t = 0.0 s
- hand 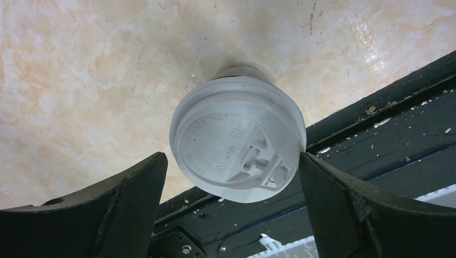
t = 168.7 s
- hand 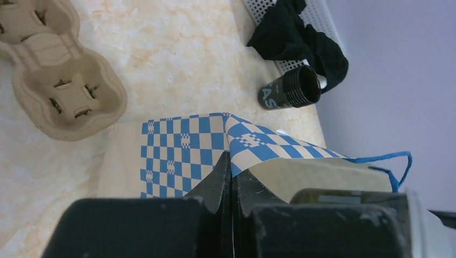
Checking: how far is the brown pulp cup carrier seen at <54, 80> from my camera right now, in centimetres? 29.1 cm
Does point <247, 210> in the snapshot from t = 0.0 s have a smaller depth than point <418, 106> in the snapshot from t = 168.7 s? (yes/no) yes
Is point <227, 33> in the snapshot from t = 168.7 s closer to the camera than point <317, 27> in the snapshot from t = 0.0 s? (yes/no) no
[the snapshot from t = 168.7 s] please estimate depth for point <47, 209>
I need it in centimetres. 29.9 cm
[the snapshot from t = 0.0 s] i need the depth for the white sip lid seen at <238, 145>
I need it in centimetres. 14.4 cm
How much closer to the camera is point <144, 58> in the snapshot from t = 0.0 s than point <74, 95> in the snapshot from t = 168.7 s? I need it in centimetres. 8.3 cm
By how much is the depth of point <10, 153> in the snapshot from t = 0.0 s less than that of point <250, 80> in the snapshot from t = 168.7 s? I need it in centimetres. 28.6 cm
